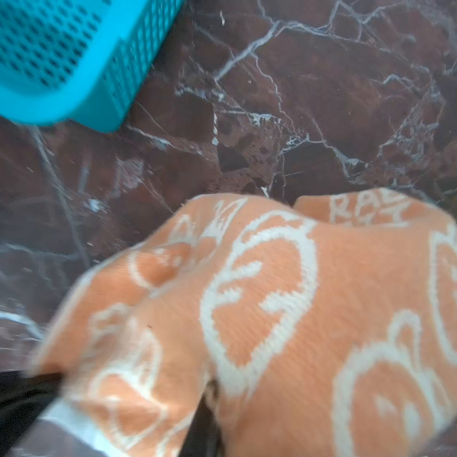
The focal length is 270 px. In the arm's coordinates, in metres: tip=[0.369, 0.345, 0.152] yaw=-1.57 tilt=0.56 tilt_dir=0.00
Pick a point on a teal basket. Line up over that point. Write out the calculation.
Teal basket: pixel (26, 103)
Where the gripper would land: (228, 391)
Offset right in the image ≈ -0.103 m
Offset up in the image ≈ 0.119 m
Image right, in the arm's axes = (cos(yaw), sin(yaw)) = (cos(-1.57), sin(-1.57)) = (0.001, -1.000)
Image up, in the arm's axes = (-sin(yaw), cos(yaw)) = (1.000, 0.001)
Move = offset right * image right + offset up * image up = -0.103 * (0.001, -1.000) + 0.119 * (1.000, 0.001) = (0.119, 0.103) m
New position = tip + move = (0.369, 0.345) + (0.119, 0.103) = (0.488, 0.448) m
Distance to move = sqrt(0.119^2 + 0.103^2) = 0.157 m
Lined up before the move (within 0.02 m)? 0.157 >= 0.02, so no
